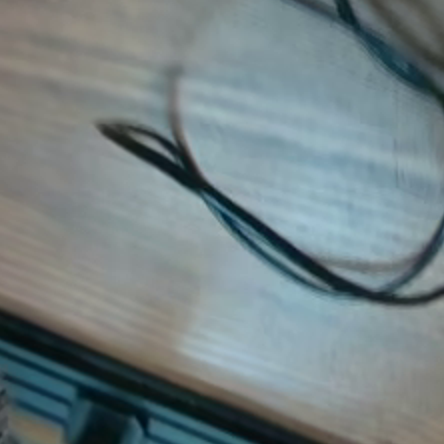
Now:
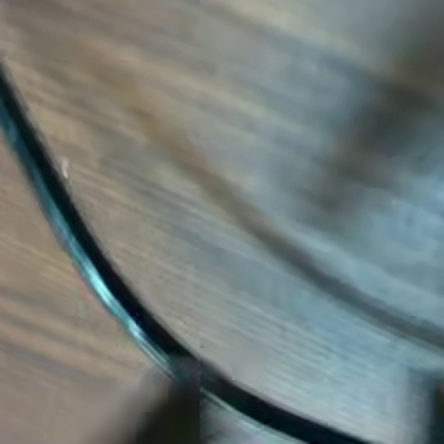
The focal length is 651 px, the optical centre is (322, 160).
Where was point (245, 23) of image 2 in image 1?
out of view
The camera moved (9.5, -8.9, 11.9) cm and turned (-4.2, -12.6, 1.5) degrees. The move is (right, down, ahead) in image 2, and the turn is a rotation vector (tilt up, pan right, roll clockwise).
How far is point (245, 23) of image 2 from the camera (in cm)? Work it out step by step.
Match in image 1: out of view, so can't triangulate
Depth ≈ 9.2 cm
